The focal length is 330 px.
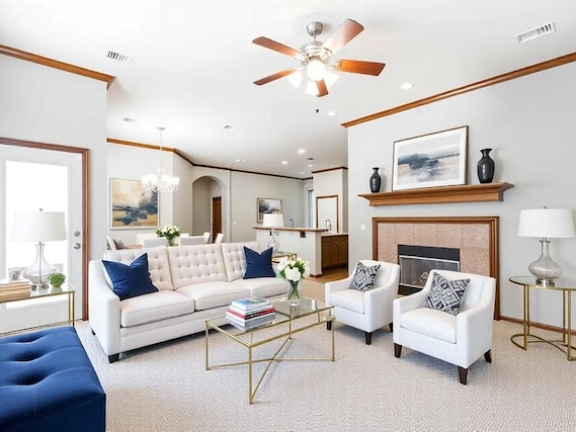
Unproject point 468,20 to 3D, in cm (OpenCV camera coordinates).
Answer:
(152, -165, 277)

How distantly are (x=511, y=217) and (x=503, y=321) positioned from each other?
4.14 feet

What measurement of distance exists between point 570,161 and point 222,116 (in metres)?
4.55

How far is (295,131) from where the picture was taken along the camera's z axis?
613 cm

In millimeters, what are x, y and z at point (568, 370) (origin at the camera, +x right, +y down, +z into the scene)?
(2288, 1265, 2705)

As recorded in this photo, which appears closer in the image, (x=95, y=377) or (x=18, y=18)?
(x=95, y=377)

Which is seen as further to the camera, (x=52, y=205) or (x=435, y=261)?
(x=435, y=261)

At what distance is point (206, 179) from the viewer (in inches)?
453

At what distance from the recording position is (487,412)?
2125 millimetres

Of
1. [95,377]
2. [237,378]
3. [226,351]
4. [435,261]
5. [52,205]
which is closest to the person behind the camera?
[95,377]

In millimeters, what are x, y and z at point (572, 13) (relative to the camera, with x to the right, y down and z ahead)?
(2330, -1660, 2715)

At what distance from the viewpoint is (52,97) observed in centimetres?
354

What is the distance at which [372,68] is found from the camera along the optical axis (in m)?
2.81

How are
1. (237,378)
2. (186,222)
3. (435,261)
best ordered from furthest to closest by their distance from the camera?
(186,222)
(435,261)
(237,378)

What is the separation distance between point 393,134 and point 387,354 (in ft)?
11.0

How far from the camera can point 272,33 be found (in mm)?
2957

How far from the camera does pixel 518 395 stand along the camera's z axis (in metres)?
2.33

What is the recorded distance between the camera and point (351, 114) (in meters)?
5.26

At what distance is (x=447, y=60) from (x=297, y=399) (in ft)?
11.7

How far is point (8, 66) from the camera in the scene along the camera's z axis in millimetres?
3290

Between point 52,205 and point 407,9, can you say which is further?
point 52,205

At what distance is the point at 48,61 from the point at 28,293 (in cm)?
248

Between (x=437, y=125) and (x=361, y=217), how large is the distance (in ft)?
5.90
